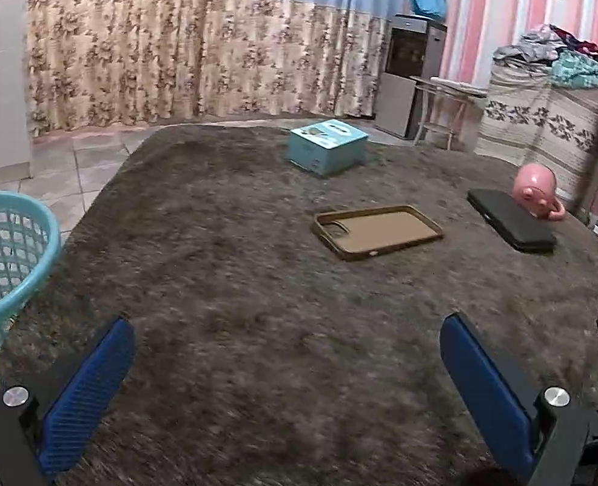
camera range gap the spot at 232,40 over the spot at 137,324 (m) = 2.0
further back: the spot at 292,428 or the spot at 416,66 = spot at 416,66
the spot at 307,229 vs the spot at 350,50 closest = spot at 307,229
